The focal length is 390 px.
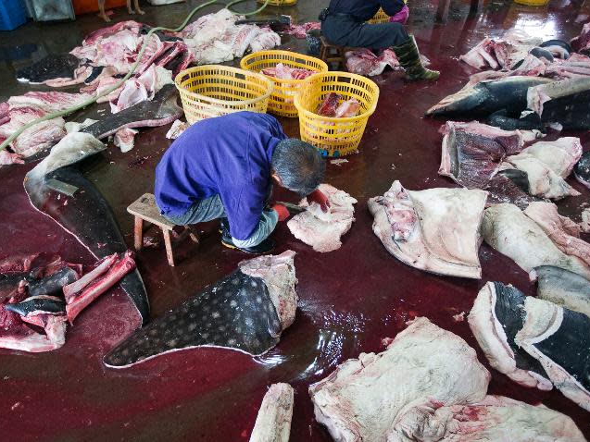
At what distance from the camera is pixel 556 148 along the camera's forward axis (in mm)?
3959

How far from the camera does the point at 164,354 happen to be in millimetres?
2477

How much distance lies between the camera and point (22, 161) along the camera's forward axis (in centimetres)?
391

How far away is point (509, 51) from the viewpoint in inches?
236

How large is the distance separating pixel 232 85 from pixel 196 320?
9.80 ft

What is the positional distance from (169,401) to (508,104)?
15.2 feet

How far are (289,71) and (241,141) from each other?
2563 mm

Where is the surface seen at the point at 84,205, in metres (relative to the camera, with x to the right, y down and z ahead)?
(-1.73, -0.13, 3.22)

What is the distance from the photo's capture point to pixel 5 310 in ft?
8.50

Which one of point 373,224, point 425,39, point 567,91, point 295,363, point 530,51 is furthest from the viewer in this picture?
point 425,39

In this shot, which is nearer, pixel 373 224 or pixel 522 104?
pixel 373 224

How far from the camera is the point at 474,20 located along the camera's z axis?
790 cm

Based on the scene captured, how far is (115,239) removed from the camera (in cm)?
306

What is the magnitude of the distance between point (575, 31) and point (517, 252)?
705cm

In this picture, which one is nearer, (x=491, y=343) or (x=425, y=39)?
(x=491, y=343)

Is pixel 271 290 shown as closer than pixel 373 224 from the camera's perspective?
Yes

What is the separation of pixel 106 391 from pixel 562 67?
6052mm

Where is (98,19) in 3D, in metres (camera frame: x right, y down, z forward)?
(-3.64, -3.73, 7.26)

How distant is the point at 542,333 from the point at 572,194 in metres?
2.11

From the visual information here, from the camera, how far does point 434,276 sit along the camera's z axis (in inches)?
121

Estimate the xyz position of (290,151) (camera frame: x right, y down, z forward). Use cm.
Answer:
(-3, -43, 241)

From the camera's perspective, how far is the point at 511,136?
4.09 meters

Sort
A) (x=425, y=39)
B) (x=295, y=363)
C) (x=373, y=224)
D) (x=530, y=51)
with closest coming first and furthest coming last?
1. (x=295, y=363)
2. (x=373, y=224)
3. (x=530, y=51)
4. (x=425, y=39)
